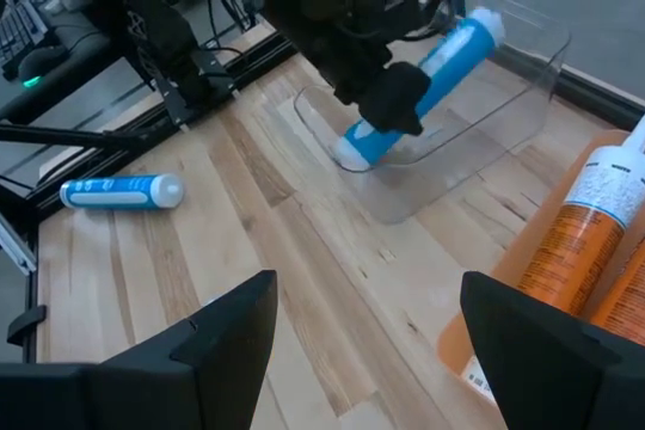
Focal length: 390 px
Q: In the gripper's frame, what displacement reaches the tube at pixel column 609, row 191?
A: Right: 19.4 centimetres, down: 2.7 centimetres, forward: 17.9 centimetres
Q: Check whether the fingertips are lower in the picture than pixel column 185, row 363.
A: No
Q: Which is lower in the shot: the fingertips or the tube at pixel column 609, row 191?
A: The fingertips
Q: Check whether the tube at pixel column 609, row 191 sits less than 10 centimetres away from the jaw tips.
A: No
